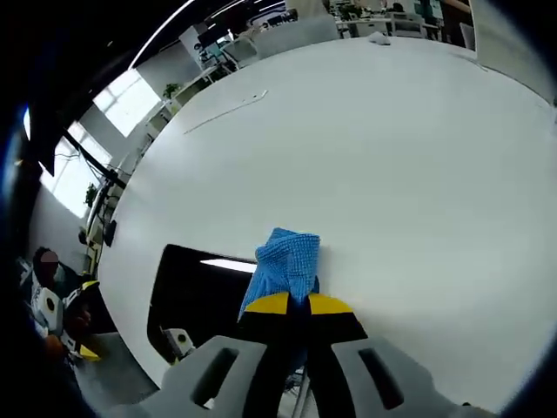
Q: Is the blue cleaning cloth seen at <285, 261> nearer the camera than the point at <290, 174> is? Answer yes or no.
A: Yes
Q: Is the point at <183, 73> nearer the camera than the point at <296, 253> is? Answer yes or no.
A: No
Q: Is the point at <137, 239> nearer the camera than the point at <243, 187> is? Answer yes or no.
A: No
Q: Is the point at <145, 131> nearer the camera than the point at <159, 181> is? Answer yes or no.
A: No
